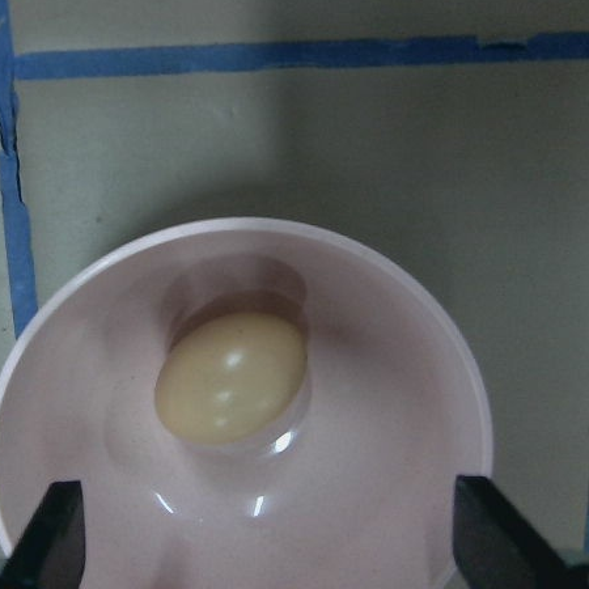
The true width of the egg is 5.0 cm.
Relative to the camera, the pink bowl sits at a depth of 22.4 cm.
